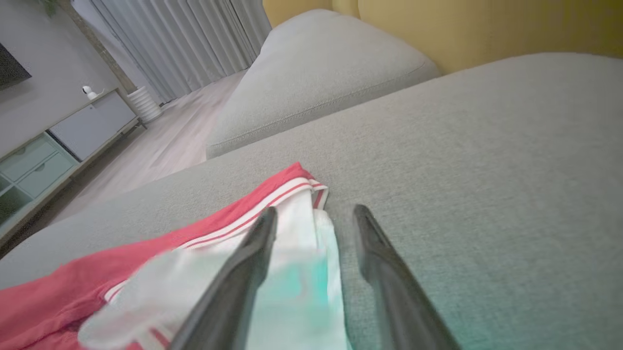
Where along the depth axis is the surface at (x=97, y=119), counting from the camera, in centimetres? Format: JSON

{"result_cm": 211.2}

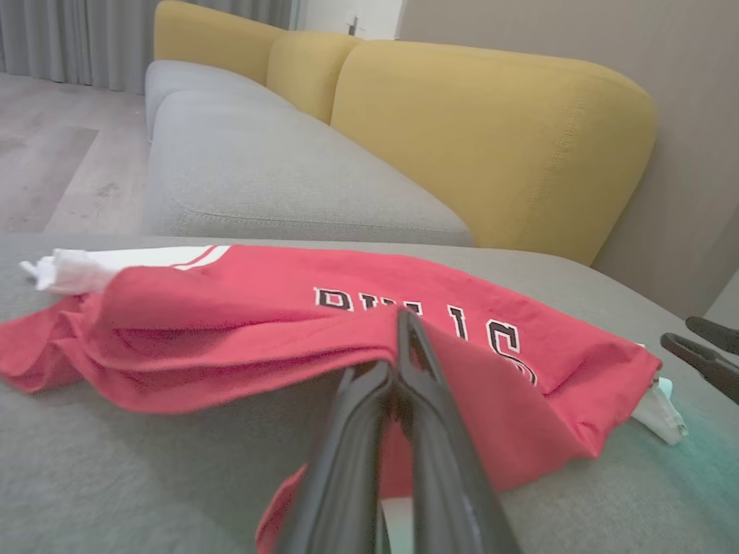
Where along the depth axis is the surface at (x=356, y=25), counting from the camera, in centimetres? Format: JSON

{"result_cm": 208.2}

